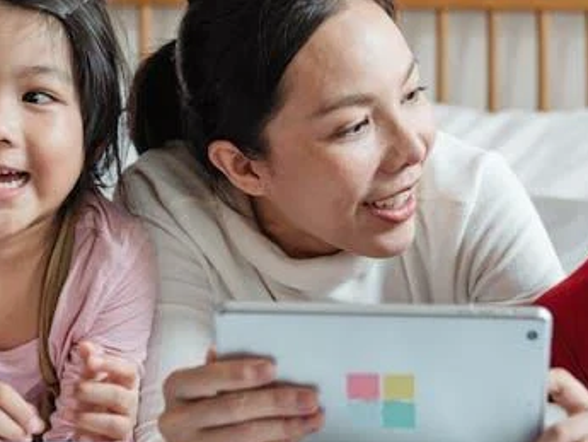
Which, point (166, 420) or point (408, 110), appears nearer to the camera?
point (166, 420)

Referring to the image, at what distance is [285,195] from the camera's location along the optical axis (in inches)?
44.1

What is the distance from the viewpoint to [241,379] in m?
0.80

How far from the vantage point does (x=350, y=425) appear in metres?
0.83

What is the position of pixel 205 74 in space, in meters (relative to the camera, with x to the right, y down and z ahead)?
(-0.07, -0.12, 1.15)

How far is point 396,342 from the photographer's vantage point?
2.55 feet

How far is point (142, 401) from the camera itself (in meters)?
1.08

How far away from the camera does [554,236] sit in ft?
6.11

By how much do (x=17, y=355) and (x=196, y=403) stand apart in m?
0.37

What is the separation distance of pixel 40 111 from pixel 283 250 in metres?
0.25

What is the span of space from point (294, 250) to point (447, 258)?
0.44 ft

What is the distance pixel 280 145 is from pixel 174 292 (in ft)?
0.54

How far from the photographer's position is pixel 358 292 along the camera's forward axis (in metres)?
1.19

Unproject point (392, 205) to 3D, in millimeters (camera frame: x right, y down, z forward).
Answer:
(78, -12, 1095)

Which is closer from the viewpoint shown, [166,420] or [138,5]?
[166,420]

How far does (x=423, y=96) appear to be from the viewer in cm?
116

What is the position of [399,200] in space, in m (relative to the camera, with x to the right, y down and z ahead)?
(0.08, -0.02, 1.10)

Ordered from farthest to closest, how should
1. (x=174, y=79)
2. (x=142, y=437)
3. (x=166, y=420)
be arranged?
(x=174, y=79), (x=142, y=437), (x=166, y=420)

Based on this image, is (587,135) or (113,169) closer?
(113,169)

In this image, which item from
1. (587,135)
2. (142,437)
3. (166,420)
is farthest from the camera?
(587,135)

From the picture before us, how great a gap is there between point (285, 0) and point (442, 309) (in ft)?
1.31

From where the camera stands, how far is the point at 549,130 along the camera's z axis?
7.31 ft

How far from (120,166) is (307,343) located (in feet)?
1.66
